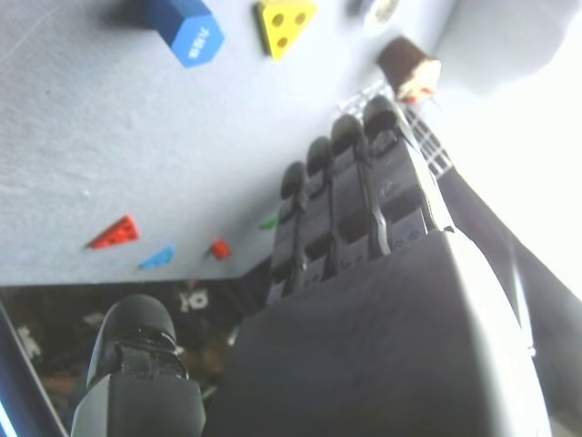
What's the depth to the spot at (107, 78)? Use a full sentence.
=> Seen from the camera, the spot at (107, 78) lies at a depth of 18.7 centimetres.
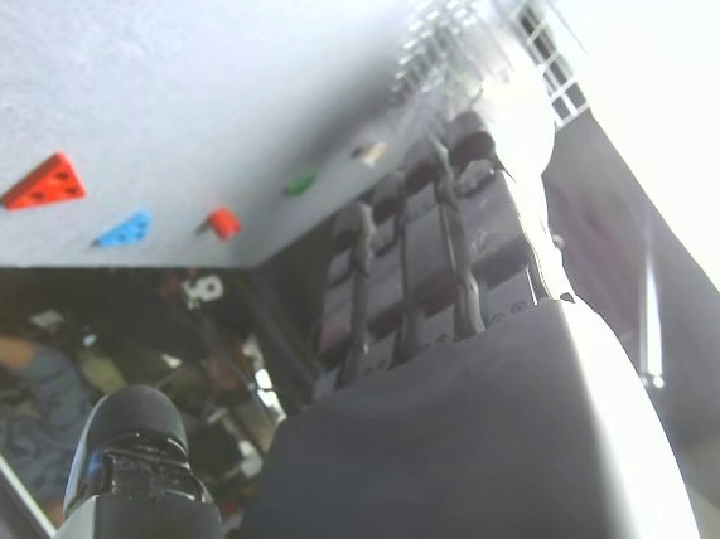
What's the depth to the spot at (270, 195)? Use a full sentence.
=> Seen from the camera, the spot at (270, 195) lies at a depth of 60.8 centimetres.
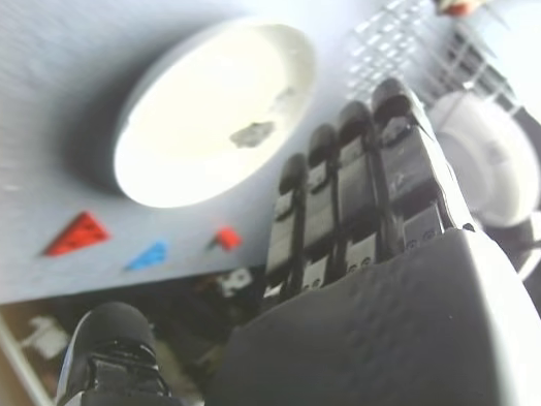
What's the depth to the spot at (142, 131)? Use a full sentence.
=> Seen from the camera, the spot at (142, 131) lies at a depth of 27.4 centimetres.
